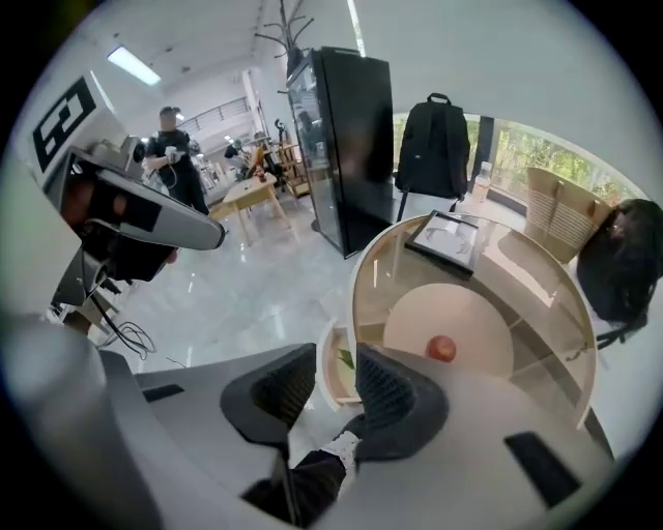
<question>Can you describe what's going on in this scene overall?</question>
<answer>A wide fisheye view shows a white room with a shiny floor, with two dark gripper fingers pointing towards a glass-topped table that has a reddish round object and a framed item on it. Bags sit by a low window behind the table, next to a tall black cabinet. In the background, a person in dark clothes stands near a wooden table.</answer>
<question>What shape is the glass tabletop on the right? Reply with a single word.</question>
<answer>Round</answer>
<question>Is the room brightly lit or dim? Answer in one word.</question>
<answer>Bright</answer>
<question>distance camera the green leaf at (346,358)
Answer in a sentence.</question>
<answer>Seen from the camera, the green leaf at (346,358) lies at a depth of 526mm.</answer>
